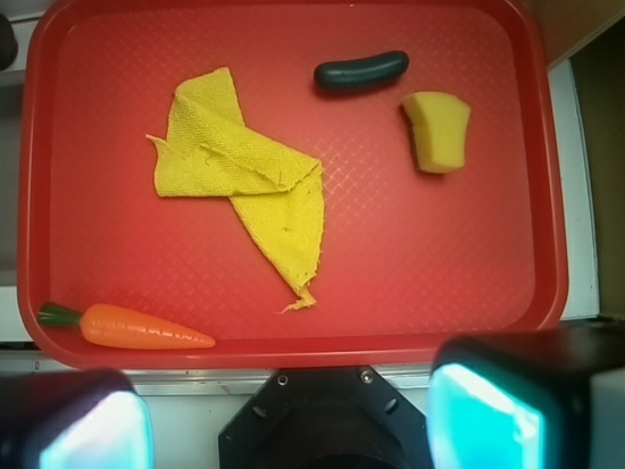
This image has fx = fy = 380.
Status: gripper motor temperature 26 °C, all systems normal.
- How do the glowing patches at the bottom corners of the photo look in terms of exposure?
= Very bright and overexposed
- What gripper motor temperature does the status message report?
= The gripper motor temperature is 26 °C.
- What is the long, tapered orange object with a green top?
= A toy carrot
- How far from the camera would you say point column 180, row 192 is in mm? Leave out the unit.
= 274
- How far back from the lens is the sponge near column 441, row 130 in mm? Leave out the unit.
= 264
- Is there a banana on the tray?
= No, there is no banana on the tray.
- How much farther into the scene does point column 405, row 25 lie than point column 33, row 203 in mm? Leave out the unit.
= 50
